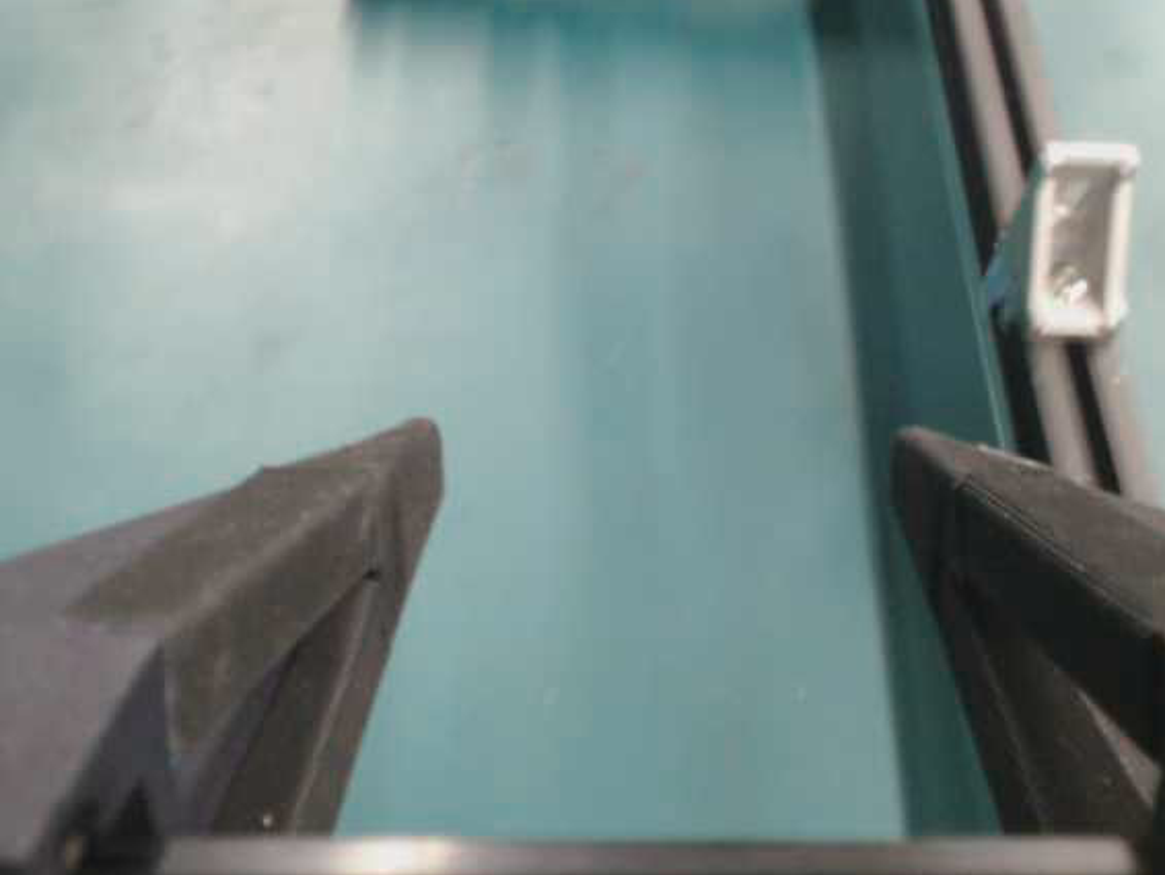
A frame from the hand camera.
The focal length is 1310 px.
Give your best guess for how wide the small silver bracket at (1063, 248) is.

2.6 centimetres

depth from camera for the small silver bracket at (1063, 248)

27.6 centimetres

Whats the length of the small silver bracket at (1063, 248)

4.0 centimetres

